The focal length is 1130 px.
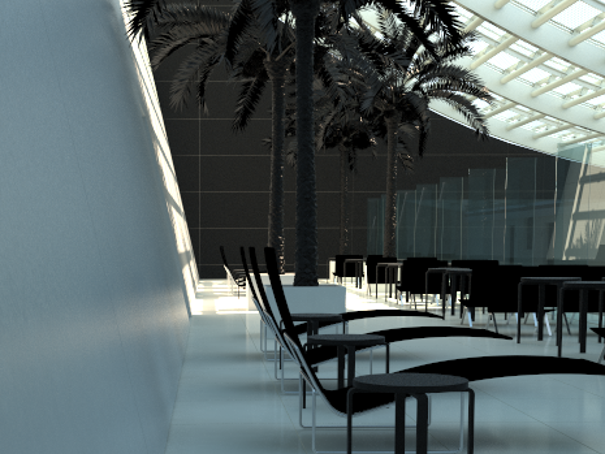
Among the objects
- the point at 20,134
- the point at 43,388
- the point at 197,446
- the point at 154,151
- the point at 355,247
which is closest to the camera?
the point at 43,388

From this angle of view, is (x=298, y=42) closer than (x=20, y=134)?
No

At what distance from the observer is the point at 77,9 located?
777 cm

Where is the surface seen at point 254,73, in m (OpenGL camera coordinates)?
(-0.89, 2.73, -21.12)

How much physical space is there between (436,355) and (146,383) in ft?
20.7

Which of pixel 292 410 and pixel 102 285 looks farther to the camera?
pixel 292 410

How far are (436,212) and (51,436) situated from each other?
1030 inches

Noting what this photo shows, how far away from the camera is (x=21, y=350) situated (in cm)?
268

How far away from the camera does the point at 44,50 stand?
4970 millimetres

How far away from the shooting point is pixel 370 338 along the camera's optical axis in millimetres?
7943

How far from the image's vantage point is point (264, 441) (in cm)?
666

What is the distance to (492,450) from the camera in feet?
21.0

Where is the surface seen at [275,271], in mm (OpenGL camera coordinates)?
(-153, -250, -6317)

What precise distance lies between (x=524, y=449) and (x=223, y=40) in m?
13.2

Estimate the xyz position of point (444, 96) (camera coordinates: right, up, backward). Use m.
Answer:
(3.40, 3.07, -28.43)

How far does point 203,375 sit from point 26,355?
7.46 metres

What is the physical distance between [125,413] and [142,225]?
502 cm

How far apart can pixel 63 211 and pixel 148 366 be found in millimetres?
2561

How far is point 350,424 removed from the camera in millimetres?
5473

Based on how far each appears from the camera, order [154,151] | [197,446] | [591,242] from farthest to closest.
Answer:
[154,151]
[591,242]
[197,446]

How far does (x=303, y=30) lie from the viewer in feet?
48.5

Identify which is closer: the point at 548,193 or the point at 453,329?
the point at 453,329

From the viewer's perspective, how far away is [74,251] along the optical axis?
4276mm
